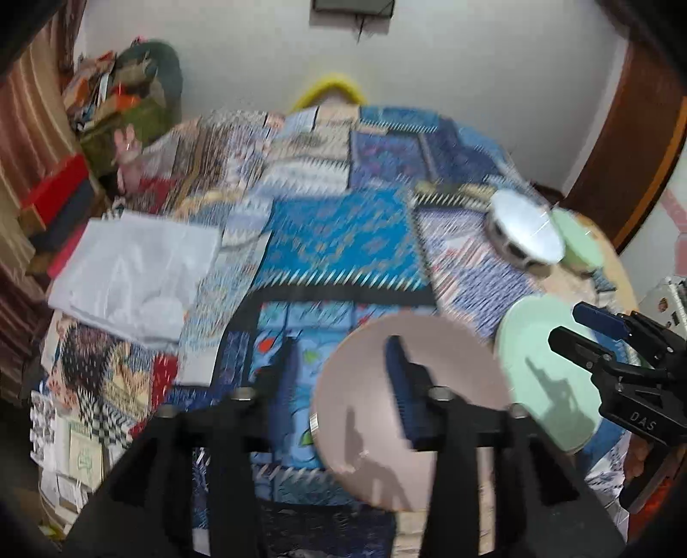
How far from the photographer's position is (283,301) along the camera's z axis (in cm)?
27.2

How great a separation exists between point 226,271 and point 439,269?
306 millimetres

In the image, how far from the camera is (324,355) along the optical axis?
0.235 m

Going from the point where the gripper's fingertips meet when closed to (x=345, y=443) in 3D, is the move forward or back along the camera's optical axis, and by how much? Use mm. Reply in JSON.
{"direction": "forward", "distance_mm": 23}

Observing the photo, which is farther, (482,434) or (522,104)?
(522,104)

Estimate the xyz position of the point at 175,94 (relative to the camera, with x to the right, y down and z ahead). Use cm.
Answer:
(-91.9, -99.6, 95.3)

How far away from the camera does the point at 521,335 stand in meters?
0.237

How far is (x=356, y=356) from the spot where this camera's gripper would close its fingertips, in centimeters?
6.6

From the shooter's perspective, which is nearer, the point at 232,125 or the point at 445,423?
the point at 445,423

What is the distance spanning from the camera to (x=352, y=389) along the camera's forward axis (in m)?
0.179

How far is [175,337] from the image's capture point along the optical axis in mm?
391

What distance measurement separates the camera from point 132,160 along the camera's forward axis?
55.4 cm

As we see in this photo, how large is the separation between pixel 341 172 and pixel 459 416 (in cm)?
54.0

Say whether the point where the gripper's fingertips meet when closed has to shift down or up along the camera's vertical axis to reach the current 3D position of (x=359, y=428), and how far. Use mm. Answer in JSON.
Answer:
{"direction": "down", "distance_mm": 71}

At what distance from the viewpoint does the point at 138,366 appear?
12.48 inches

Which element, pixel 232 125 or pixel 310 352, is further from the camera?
pixel 232 125

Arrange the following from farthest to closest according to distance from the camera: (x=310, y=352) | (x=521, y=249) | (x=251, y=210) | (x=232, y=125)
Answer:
(x=232, y=125) > (x=251, y=210) > (x=521, y=249) > (x=310, y=352)

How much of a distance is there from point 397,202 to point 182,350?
1.197 ft

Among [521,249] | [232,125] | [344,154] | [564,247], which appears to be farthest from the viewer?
[232,125]

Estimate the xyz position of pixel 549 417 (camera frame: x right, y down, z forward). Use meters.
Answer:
(0.217, 0.148, 0.185)

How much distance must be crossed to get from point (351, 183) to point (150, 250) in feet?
1.477

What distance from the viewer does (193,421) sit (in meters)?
0.066

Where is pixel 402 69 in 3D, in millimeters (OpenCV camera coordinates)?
(323, -1148, 1099)

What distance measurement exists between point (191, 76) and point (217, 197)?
1.140 m

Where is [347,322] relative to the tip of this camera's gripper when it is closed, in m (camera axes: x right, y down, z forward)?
(0.003, 0.009, 0.126)

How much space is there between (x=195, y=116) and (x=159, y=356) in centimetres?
151.9

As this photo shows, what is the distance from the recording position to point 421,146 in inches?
25.77
